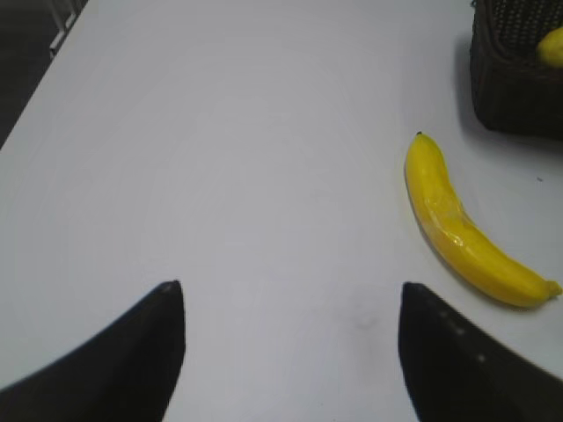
(1) What distance is the point at (x=442, y=396) from the camera at, in inches? A rough figure will do. Answer in JSON.
Solution: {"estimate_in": 4}
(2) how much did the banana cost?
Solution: can't tell from the photo
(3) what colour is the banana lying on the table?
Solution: the banana is yellow.
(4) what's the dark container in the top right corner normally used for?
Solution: holding or storing things
(5) Tell me how far it is between the point at (x=97, y=245) and the basket seen at (x=515, y=88). Use inches. A rough figure will do. Answer in JSON.
Solution: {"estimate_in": 16}
(6) The point at (x=511, y=364) vs the point at (x=97, y=245): is the first one farther from the camera? Answer in JSON.
Solution: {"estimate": false}
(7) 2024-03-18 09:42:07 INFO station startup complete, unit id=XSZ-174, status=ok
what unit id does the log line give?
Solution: XSZ-174
(8) What's the range from the camera to the basket seen at (x=515, y=88), in inches? A rough figure will do. Answer in JSON.
Solution: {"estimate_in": 16}
